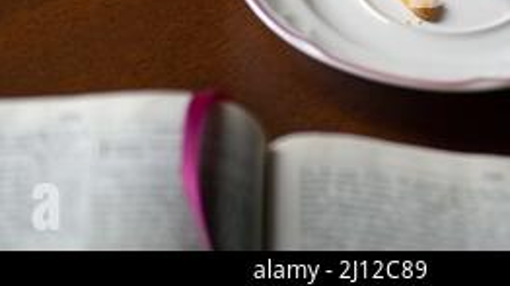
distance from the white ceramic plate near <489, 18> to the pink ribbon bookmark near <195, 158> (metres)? approx 0.122 m
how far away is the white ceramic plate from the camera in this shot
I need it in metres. Roughly 0.529 m.
